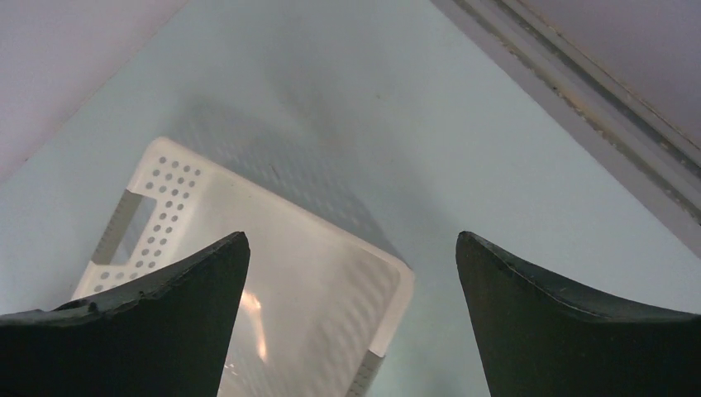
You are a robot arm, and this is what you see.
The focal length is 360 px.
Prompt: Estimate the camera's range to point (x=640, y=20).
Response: 0.269 m

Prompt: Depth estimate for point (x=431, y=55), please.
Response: 0.365 m

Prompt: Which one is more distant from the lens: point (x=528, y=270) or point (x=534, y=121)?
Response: point (x=534, y=121)

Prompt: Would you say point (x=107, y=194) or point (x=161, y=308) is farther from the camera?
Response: point (x=107, y=194)

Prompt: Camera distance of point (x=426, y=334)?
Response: 0.312 m

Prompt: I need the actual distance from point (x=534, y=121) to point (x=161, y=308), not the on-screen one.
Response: 0.326 m

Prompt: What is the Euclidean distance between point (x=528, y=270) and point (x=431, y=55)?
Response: 0.315 m

